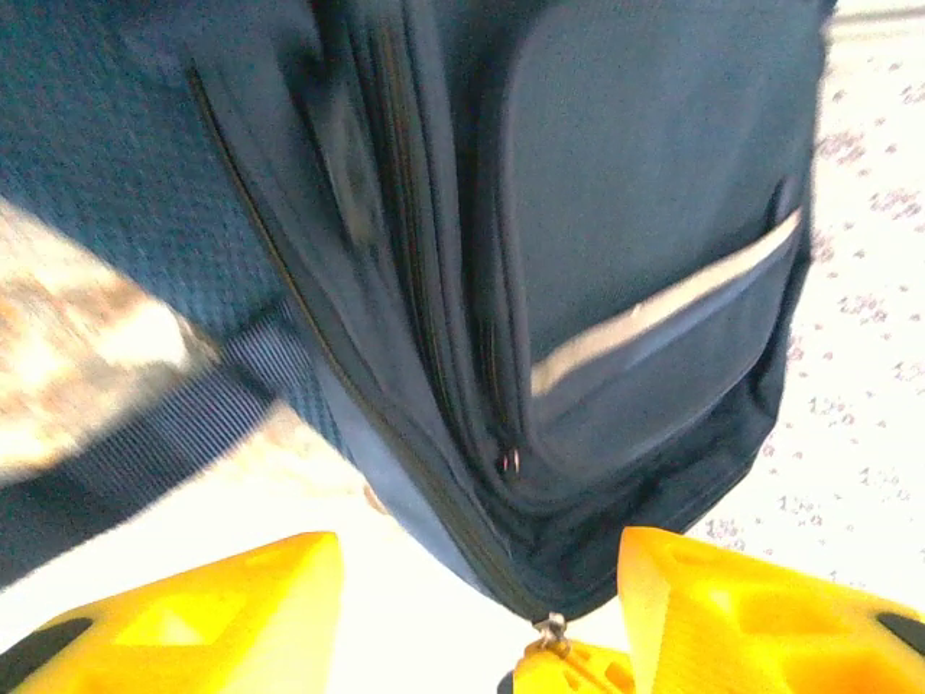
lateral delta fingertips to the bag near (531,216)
1.5 centimeters right
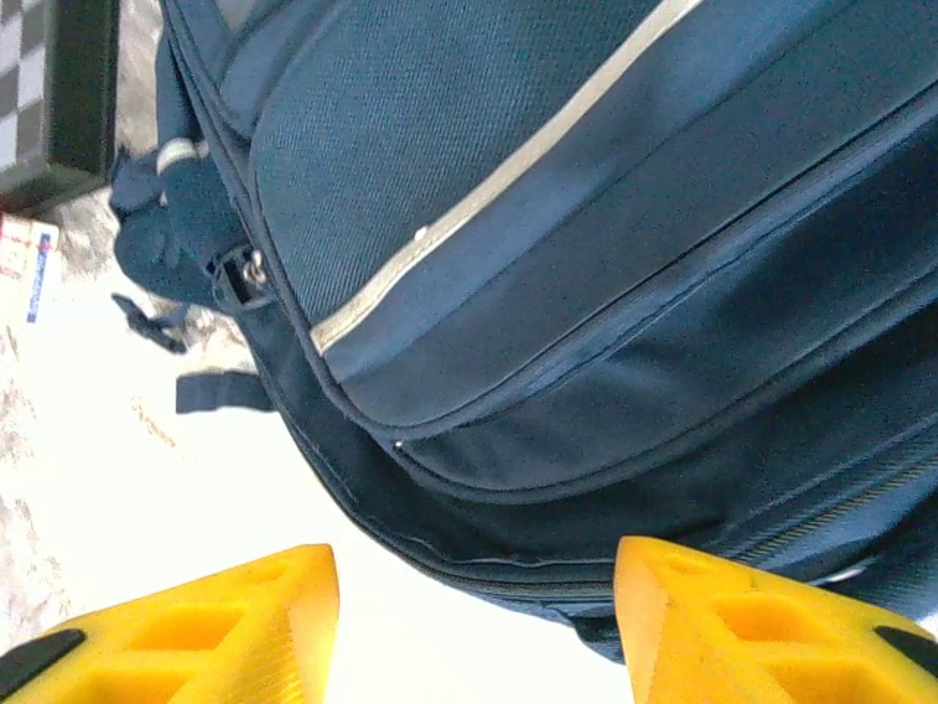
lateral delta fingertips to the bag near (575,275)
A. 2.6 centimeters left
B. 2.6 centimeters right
B. 2.6 centimeters right
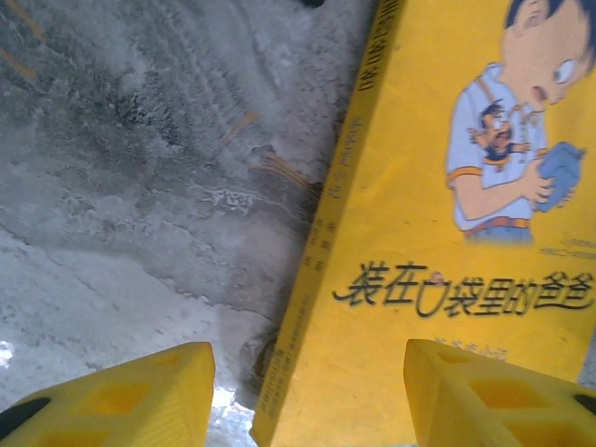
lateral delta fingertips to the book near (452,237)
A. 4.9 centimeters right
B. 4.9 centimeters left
A. 4.9 centimeters right
